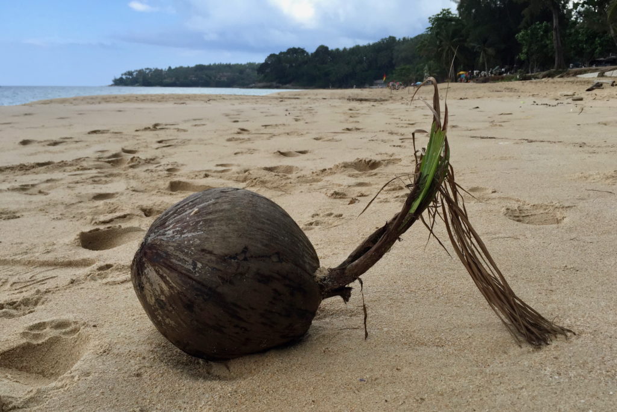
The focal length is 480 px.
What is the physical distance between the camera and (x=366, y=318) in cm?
163

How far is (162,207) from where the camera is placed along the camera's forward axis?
11.0 feet

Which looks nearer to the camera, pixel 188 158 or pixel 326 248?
pixel 326 248

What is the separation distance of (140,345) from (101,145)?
4840 mm

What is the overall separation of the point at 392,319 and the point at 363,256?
0.34 meters

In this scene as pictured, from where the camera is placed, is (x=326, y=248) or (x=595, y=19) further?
(x=595, y=19)

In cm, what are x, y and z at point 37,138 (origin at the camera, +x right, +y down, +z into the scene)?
(-358, -89, 638)

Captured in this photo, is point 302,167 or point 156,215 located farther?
point 302,167

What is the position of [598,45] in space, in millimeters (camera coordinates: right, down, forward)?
(18169, -10037, 30219)

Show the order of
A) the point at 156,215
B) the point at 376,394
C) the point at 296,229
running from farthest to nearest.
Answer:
the point at 156,215 → the point at 296,229 → the point at 376,394

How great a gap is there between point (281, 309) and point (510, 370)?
662 millimetres

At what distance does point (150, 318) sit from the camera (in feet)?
4.98

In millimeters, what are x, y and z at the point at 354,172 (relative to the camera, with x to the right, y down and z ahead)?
(389, -280, 4070)

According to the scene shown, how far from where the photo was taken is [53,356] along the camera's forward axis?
5.35 feet

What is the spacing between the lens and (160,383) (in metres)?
1.38

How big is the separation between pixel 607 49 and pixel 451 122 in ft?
102

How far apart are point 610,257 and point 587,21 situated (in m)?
30.2

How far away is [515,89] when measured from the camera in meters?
16.2

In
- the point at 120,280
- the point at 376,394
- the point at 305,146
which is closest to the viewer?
the point at 376,394

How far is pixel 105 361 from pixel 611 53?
39970mm

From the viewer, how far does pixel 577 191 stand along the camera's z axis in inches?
116

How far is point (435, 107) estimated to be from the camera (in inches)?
47.3

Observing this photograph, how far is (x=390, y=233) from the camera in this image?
4.48 feet
